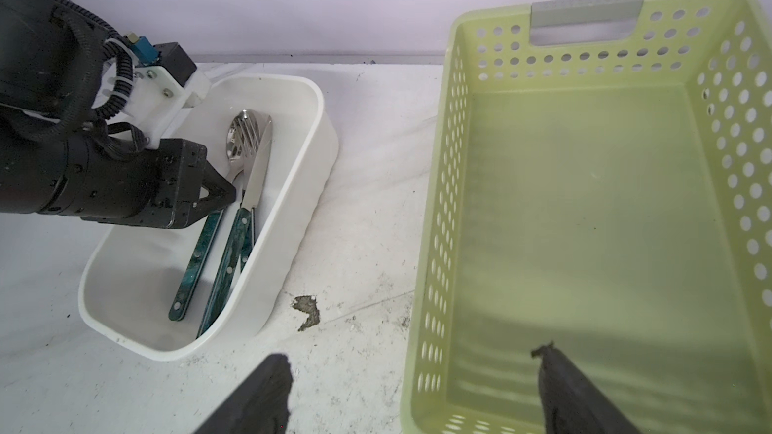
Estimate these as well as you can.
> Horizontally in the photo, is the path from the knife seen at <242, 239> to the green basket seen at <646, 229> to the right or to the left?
Right.
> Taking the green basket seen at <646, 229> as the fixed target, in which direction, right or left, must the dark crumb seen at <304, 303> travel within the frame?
Right.
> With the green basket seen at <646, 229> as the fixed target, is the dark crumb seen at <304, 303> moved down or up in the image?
Up.
